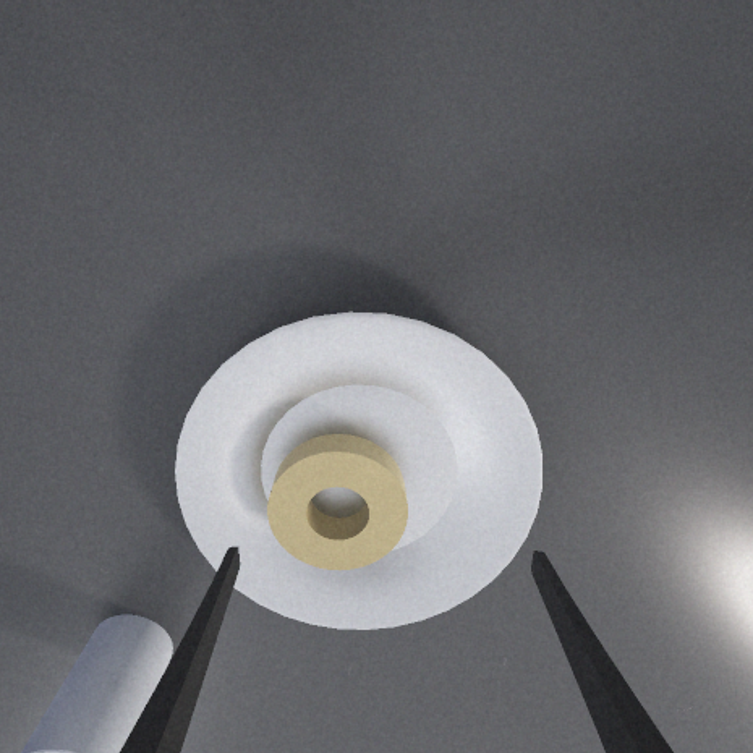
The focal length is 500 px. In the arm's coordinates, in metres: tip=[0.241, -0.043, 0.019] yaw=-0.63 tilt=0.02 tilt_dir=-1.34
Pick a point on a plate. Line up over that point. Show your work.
Plate: pixel (391, 405)
Spot straight below the gripper: (376, 429)
Gap right in the image ≈ 0.006 m
Gap up in the image ≈ 0.013 m
Image right, in the arm's axes = (cos(yaw), sin(yaw)) = (cos(-0.63), sin(-0.63)) = (0.808, -0.589)
Image up, in the arm's axes = (-sin(yaw), cos(yaw)) = (0.589, 0.808)
Move = gap right × image right + gap up × image up = 0.006 × (0.808, -0.589) + 0.013 × (0.589, 0.808) = (0.013, 0.007) m
Goal = tip + move = (0.241, -0.043) + (0.013, 0.007) = (0.254, -0.036) m
Distance to move = √(0.013² + 0.007²) = 0.015 m
Already lined up (within 0.02 m)? 0.015 < 0.02, so yes
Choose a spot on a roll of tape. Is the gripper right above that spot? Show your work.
Roll of tape: pixel (327, 531)
Spot straight below the gripper: (376, 429)
Gap right in the image ≈ -0.026 m
Gap up in the image ≈ -0.053 m
Image right, in the arm's axes = (cos(yaw), sin(yaw)) = (cos(-0.63), sin(-0.63)) = (0.808, -0.589)
Image up, in the arm's axes = (-sin(yaw), cos(yaw)) = (0.589, 0.808)
Move = gap right × image right + gap up × image up = -0.026 × (0.808, -0.589) + (-0.053) × (0.589, 0.808) = (-0.052, -0.028) m
Goal = tip + move = (0.241, -0.043) + (-0.052, -0.028) = (0.189, -0.071) m
Distance to move = √((-0.052)² + (-0.028)²) = 0.059 m
Lined up (within 0.02 m)? 0.059 ≥ 0.02, so no
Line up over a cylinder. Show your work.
Cylinder: pixel (97, 701)
Spot straight below the gripper: (376, 429)
Gap right in the image ≈ -0.142 m
Gap up in the image ≈ -0.129 m
Image right, in the arm's axes = (cos(yaw), sin(yaw)) = (cos(-0.63), sin(-0.63)) = (0.808, -0.589)
Image up, in the arm's axes = (-sin(yaw), cos(yaw)) = (0.589, 0.808)
Move = gap right × image right + gap up × image up = -0.142 × (0.808, -0.589) + (-0.129) × (0.589, 0.808) = (-0.191, -0.021) m
Goal = tip + move = (0.241, -0.043) + (-0.191, -0.021) = (0.050, -0.064) m
Distance to move = √((-0.191)² + (-0.021)²) = 0.192 m
Already lined up (within 0.02 m)? 0.192 ≥ 0.02, so no
